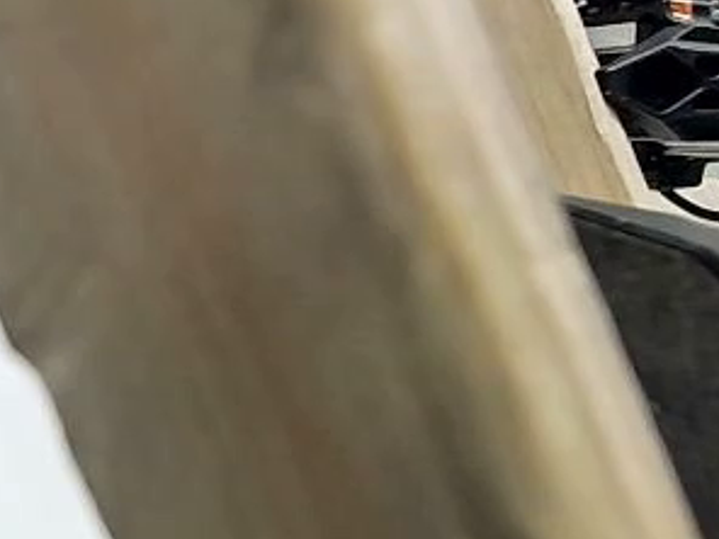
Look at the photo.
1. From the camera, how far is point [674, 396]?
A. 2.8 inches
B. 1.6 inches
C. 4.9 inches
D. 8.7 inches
A
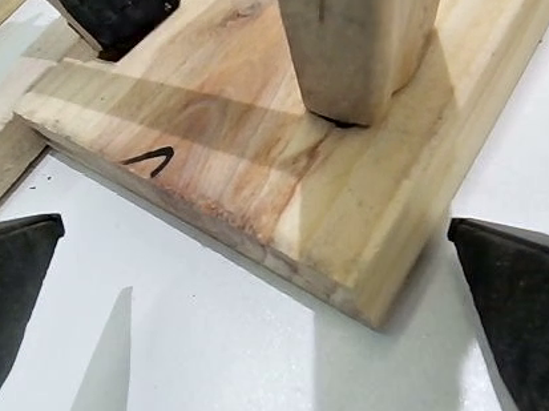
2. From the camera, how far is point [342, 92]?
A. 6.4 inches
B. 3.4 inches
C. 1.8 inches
B
